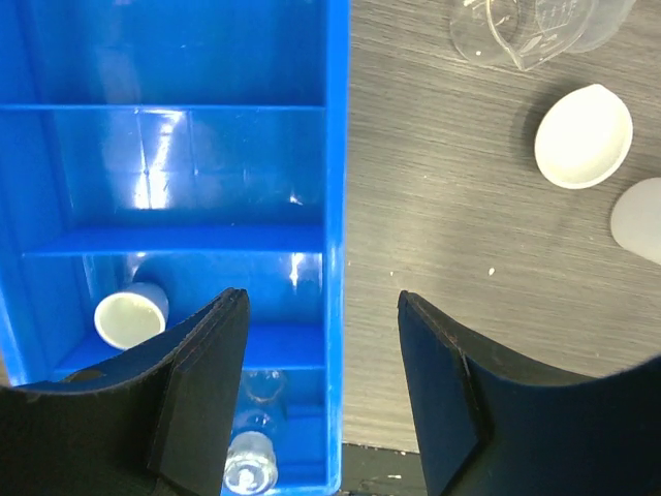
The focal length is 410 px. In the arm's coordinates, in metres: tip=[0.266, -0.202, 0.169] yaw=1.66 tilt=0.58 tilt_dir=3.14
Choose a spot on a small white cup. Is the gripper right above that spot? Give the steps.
Small white cup: pixel (129, 315)
Spot straight below the gripper: (312, 212)
Offset right in the image ≈ -0.125 m
Offset up in the image ≈ -0.062 m
Image right, in the arm's axes = (cos(yaw), sin(yaw)) = (cos(1.66), sin(1.66)) = (-0.089, 0.996)
Image up, in the arm's axes = (-sin(yaw), cos(yaw)) = (-0.996, -0.089)
Move = offset right × image right + offset up × image up = -0.125 × (-0.089, 0.996) + (-0.062) × (-0.996, -0.089) = (0.073, -0.119) m
Goal = tip + move = (0.266, -0.202) + (0.073, -0.119) = (0.339, -0.321) m
Distance to move = √(0.073² + (-0.119)²) = 0.140 m
Lined up (within 0.02 m)? 0.140 ≥ 0.02, so no
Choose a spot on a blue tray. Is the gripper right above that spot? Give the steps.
Blue tray: pixel (172, 129)
Spot straight below the gripper: (312, 212)
Offset right in the image ≈ -0.093 m
Offset up in the image ≈ 0.058 m
Image right, in the arm's axes = (cos(yaw), sin(yaw)) = (cos(1.66), sin(1.66)) = (-0.089, 0.996)
Image up, in the arm's axes = (-sin(yaw), cos(yaw)) = (-0.996, -0.089)
Move = offset right × image right + offset up × image up = -0.093 × (-0.089, 0.996) + 0.058 × (-0.996, -0.089) = (-0.049, -0.098) m
Goal = tip + move = (0.266, -0.202) + (-0.049, -0.098) = (0.217, -0.300) m
Distance to move = √((-0.049)² + (-0.098)²) = 0.110 m
Lined up (within 0.02 m)? 0.110 ≥ 0.02, so no
